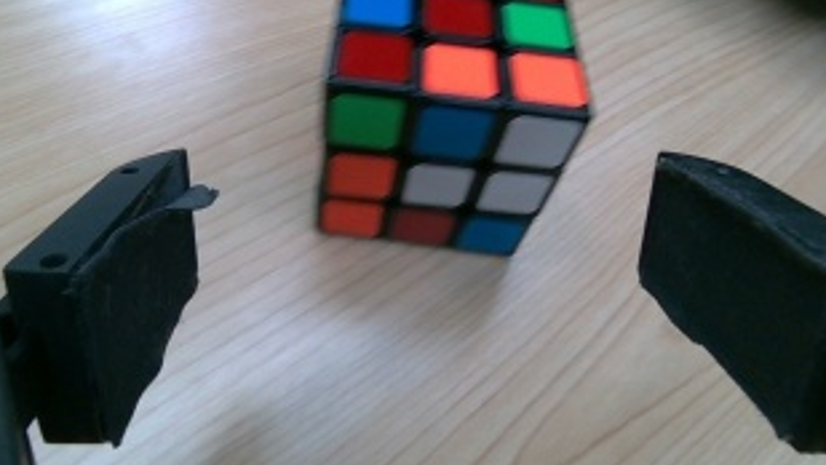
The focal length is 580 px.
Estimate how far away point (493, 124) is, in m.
0.121
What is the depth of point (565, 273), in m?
0.160
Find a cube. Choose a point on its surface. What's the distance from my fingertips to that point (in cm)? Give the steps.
Where the fingertips would meet: at (409, 212), depth ≈ 11.4 cm
Cube: at (450, 94), depth ≈ 11.8 cm
Ahead = object depth − fingertip depth = 11.8 − 11.4 = 0.4 cm
Right of the fingertips ≈ 0.9 cm
Down from the fingertips ≈ -2.3 cm
Total distance = √(ahead² + right² + down²) = √(0.4² + 0.9² + (-2.3)²) = 2.5 cm
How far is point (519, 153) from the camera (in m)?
0.128
